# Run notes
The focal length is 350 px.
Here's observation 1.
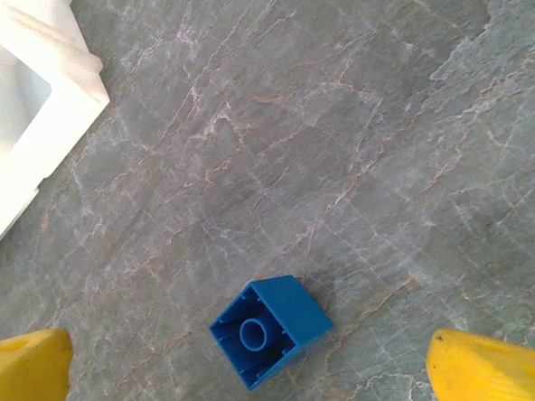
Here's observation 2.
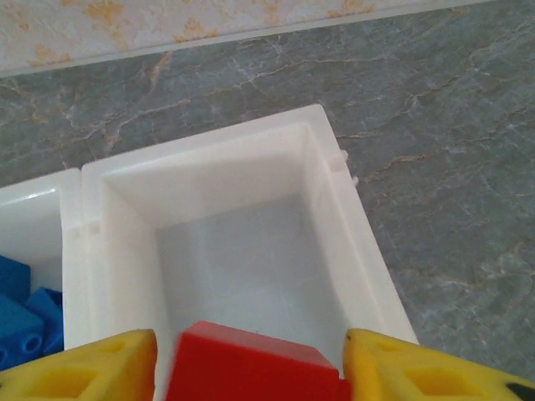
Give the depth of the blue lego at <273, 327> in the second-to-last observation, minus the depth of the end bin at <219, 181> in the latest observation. -0.046 metres
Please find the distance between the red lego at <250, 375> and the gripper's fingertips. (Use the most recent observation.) 0.011 metres
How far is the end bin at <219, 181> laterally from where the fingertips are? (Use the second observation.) Left: 0.017 metres
